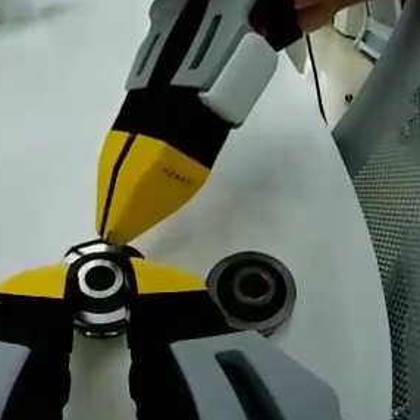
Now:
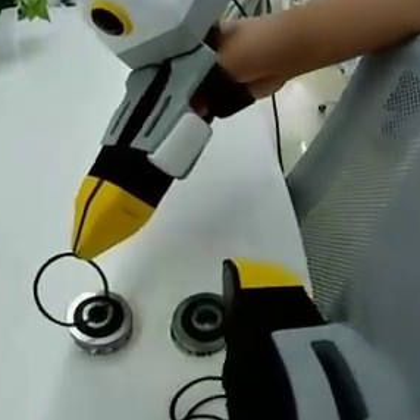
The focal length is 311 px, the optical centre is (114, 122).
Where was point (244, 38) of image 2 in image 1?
moved
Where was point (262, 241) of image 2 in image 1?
[312, 196]
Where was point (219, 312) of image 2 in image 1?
[271, 278]
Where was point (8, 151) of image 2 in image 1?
[17, 97]
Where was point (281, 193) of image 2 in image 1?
[329, 145]
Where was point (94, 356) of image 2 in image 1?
[94, 334]
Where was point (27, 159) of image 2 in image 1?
[37, 103]
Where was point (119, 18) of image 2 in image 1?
moved
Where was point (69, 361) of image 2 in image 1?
hidden
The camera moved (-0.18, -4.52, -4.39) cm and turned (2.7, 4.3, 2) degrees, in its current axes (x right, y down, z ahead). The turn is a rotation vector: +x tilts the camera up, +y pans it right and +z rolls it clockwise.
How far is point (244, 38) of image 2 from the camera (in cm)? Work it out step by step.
Same point in image 1: it moved, so can't triangulate
Depth by eye ≈ 18.0 cm
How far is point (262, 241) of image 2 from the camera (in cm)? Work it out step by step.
Same point in image 1: (312, 196)
Lens distortion: too large to triangulate
Depth by eye ≈ 22.3 cm
